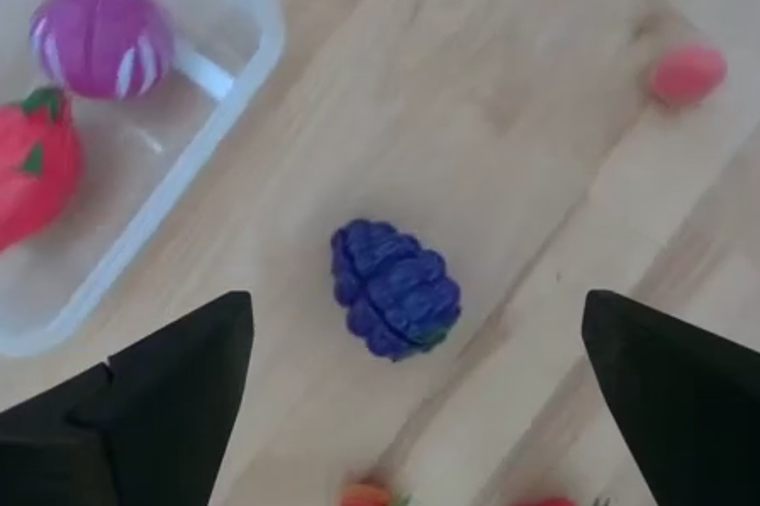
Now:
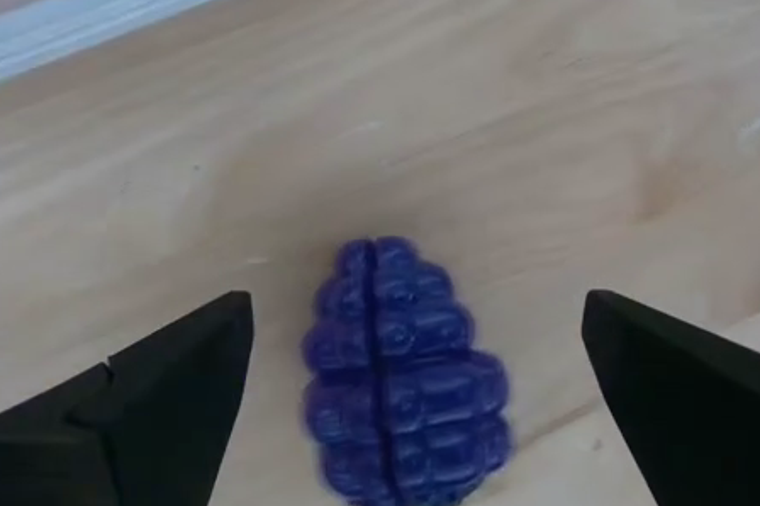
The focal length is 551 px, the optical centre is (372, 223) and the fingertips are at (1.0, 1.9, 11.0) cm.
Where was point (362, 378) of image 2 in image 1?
[359, 293]
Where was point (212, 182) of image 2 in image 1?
[256, 241]
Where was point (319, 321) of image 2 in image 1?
[335, 280]
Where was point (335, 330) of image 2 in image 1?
[341, 278]
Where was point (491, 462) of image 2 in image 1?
[445, 302]
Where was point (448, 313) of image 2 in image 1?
[390, 241]
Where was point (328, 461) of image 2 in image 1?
[369, 343]
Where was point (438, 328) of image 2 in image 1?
[388, 250]
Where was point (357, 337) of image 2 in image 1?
[349, 276]
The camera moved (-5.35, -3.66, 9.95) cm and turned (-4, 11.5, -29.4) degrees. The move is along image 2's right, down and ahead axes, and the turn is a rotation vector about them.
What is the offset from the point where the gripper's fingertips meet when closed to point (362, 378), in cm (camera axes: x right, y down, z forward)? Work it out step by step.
In image 1: (359, 293)
Lens distortion: small
With the camera's turn undone = (359, 293) rotated by (4, -11.5, 29.4) degrees = (227, 213)
Shift in y = 213 − 378 = -165 px
Pixels from centre = 213 − 223 = -10 px
Depth = (focal length × move down − pixels from centre × move ahead) ÷ shift = (551 × (-3.66) − (-10) × 9.95) ÷ (-165) = (-2016.66 − (-99.5)) ÷ (-165) = -1917.16 ÷ (-165) = 11.6 cm
Right of the camera = (x − centre x) × depth ÷ focal length = (362 − 372) × 11.6 ÷ 551 = -0.2 cm
Down from the camera = (y − centre y) × depth ÷ focal length = (378 − 223) × 11.6 ÷ 551 = 3.3 cm
Offset = (right, down, depth) − fingertips = (-0.2, 3.3, 11.6) − (1.0, 1.9, 11.0) = (-1.2, 1.4, 0.6) cm
Between the fingers? maybe
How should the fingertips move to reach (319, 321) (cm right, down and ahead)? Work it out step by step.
In image 1: (335, 280)
Lens distortion: small
With the camera's turn undone = (335, 280) rotated by (4, -11.5, 29.4) degrees = (211, 189)
Shift in y = 189 − 321 = -132 px
Pixels from centre = 189 − 223 = -34 px
Depth = (focal length × move down − pixels from centre × move ahead) ÷ shift = (551 × (-3.66) − (-34) × 9.95) ÷ (-132) = (-2016.66 − (-338.3)) ÷ (-132) = -1678.36 ÷ (-132) = 12.7 cm
Right of the camera = (x − centre x) × depth ÷ focal length = (319 − 372) × 12.7 ÷ 551 = -1.2 cm
Down from the camera = (y − centre y) × depth ÷ focal length = (321 − 223) × 12.7 ÷ 551 = 2.3 cm
Offset = (right, down, depth) − fingertips = (-1.2, 2.3, 12.7) − (1.0, 1.9, 11.0) = (-2.2, 0.4, 1.7) cm
Between the fingers? no
